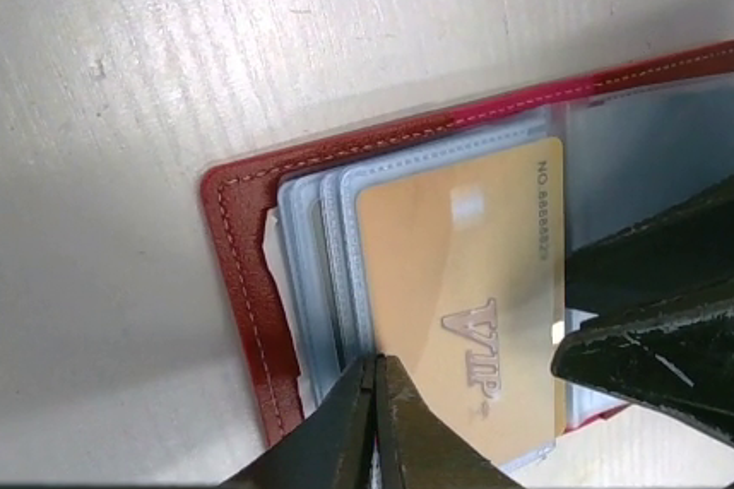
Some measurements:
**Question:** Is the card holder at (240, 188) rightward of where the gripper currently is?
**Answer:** No

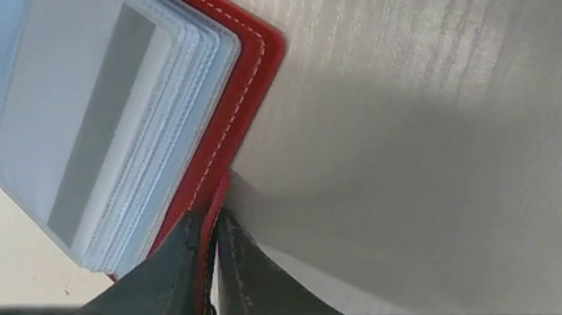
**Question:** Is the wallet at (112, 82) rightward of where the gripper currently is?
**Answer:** No

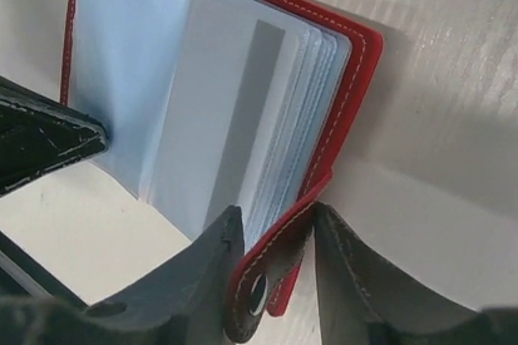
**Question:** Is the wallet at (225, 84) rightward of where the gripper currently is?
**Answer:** No

